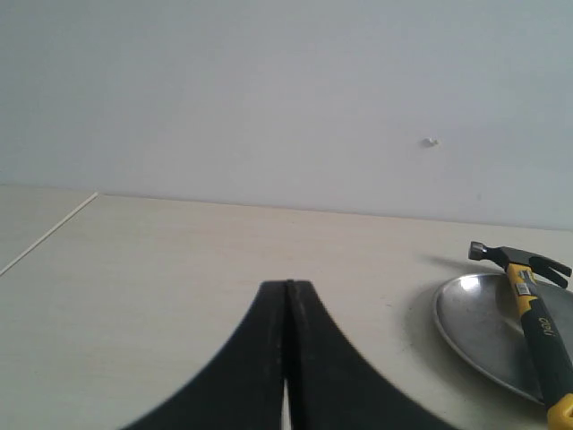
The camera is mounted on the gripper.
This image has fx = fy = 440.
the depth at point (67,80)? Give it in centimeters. 65.6 cm
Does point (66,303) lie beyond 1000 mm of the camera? no
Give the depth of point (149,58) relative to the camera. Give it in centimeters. 62.9 cm
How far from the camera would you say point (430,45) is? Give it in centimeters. 58.5 cm
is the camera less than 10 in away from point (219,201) no
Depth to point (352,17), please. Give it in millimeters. 579 mm
